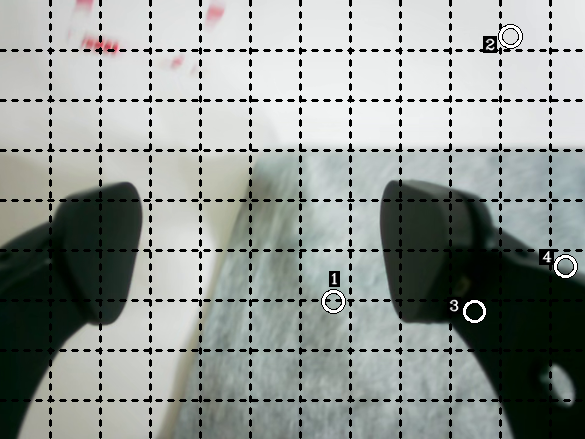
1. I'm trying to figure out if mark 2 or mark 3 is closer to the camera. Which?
mark 3
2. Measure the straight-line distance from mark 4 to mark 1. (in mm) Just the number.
120
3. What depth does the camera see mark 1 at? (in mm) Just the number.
167
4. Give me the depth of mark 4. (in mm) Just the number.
177
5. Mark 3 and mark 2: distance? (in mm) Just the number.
199
